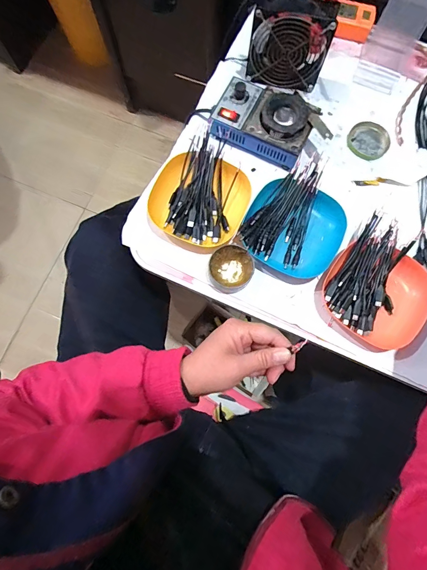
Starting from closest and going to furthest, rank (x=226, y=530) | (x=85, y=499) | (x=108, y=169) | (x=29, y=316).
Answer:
(x=85, y=499), (x=226, y=530), (x=29, y=316), (x=108, y=169)

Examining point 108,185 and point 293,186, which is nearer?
point 293,186

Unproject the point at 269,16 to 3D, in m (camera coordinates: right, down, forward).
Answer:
(0.082, -0.392, 0.478)

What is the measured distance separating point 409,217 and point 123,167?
99.3 cm

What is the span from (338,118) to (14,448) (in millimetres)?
623

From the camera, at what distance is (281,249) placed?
1.584ft

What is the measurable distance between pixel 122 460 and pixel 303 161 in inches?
17.47

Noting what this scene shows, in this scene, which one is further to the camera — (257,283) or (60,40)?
(60,40)

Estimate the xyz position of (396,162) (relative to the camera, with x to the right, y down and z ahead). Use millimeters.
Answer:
(294, -197, 526)

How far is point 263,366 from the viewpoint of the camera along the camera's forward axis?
1.112 ft

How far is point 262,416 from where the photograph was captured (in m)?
0.573

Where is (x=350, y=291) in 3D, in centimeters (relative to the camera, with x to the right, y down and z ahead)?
(18.7, 0.9, 44.6)

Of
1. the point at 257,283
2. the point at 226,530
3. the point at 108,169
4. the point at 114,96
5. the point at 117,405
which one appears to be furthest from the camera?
the point at 114,96

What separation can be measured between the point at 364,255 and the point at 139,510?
1.300 ft

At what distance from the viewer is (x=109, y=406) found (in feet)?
1.119

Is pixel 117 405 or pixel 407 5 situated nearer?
pixel 117 405

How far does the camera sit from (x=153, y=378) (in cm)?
34.2

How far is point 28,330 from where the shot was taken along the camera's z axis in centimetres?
99.6

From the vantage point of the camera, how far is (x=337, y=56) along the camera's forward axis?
0.582 m

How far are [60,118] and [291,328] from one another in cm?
141.3

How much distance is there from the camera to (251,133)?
49.2cm

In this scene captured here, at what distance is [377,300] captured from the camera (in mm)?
456

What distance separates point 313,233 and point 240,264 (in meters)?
0.119
